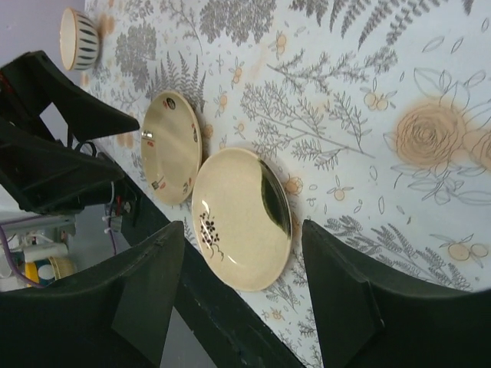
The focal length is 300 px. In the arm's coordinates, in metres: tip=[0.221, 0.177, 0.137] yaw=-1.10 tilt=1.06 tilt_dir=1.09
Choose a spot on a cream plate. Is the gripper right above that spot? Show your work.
Cream plate: at (171, 137)
Spot straight below the gripper: (359, 202)
Error right in the picture ≈ -0.272 m
Error up in the picture ≈ 0.065 m
Picture right, in the arm's axes = (cos(yaw), sin(yaw)) = (cos(-1.10), sin(-1.10)) = (0.454, -0.891)
Picture up, in the arm's axes = (-sin(yaw), cos(yaw)) = (0.891, 0.454)
Move = error right * picture right + error up * picture up = -0.272 * (0.454, -0.891) + 0.065 * (0.891, 0.454) = (-0.066, 0.272) m
New position = tip + move = (0.221, 0.177) + (-0.066, 0.272) = (0.155, 0.449) m
Distance to move = sqrt((-0.066)^2 + 0.272^2) = 0.280 m
Lined up (within 0.02 m)? 0.280 >= 0.02, so no
